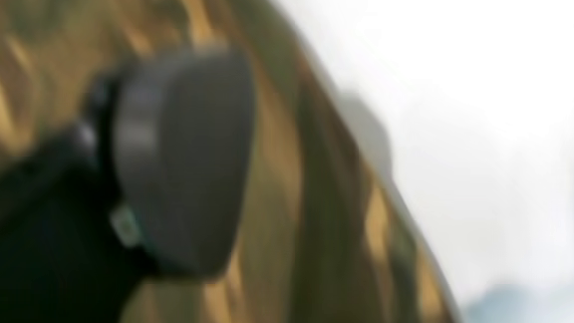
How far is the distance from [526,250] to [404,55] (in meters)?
0.062

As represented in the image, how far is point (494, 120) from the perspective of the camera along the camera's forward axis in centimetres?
13.6

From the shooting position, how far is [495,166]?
0.137 metres

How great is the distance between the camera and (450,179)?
0.142 metres

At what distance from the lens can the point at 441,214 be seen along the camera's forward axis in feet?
0.473

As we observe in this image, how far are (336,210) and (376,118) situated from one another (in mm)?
31

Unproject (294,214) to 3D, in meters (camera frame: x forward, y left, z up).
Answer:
(0.139, -0.003, -0.013)

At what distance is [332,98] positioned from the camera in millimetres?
145

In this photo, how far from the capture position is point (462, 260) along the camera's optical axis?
142 millimetres

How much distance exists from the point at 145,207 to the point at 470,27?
0.318ft

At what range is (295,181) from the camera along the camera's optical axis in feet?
0.454

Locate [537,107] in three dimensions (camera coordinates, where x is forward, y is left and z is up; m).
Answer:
(0.131, -0.064, 0.014)

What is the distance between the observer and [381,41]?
14.8 cm

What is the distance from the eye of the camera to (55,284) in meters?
0.072

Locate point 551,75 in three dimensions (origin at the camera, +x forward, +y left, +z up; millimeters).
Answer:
(128, -67, 22)
